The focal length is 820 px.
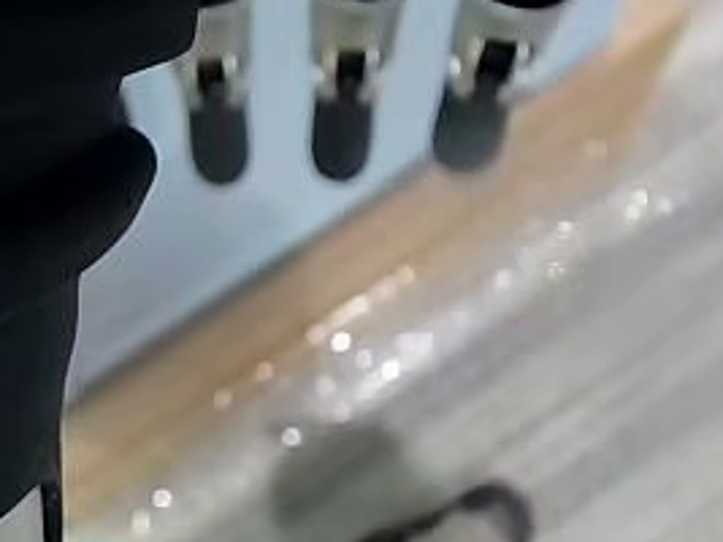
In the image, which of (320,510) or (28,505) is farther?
(320,510)

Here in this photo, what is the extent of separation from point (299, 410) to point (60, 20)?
1.841ft

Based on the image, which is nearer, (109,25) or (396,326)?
(109,25)

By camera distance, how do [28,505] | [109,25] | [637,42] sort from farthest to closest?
1. [637,42]
2. [28,505]
3. [109,25]

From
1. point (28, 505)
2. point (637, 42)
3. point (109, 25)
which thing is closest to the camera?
point (109, 25)

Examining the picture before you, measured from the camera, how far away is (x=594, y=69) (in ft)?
1.600

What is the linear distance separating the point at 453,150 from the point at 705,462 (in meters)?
0.478

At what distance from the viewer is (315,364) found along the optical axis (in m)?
0.606

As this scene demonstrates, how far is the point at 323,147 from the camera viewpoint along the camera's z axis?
167 millimetres

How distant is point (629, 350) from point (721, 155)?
16.2 centimetres

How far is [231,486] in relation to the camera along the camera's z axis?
0.587m

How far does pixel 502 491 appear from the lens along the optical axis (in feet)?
1.893

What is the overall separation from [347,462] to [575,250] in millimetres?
223

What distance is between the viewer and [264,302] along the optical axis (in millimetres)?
482

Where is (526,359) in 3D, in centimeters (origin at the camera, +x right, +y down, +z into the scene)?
(11.2, 6.2, 60.2)

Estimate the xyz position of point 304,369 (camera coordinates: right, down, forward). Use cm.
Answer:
(-4.3, 7.3, 60.5)

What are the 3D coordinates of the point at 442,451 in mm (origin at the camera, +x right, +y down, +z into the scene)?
(53, 124, 586)

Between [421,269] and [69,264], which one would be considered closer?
[69,264]

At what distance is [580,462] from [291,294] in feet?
0.767

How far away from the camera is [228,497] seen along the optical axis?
0.584m

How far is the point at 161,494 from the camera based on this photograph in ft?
1.922

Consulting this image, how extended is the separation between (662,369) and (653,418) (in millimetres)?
34

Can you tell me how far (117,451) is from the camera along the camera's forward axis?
51.7 cm
